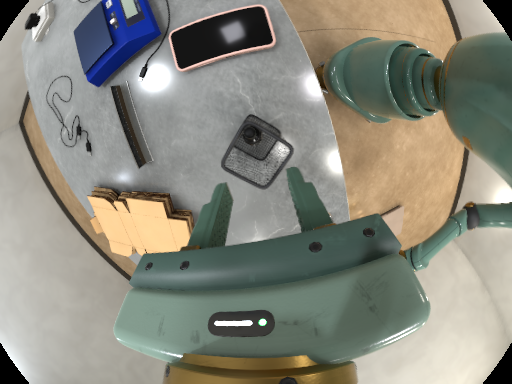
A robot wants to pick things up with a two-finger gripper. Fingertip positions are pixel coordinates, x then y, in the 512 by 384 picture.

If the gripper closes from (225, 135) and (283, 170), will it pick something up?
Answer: Yes

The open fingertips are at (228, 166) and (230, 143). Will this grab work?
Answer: No

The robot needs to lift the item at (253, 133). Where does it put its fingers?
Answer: [[225, 134], [285, 168]]

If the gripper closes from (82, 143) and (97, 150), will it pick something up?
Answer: Yes

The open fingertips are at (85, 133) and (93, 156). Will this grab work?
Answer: No

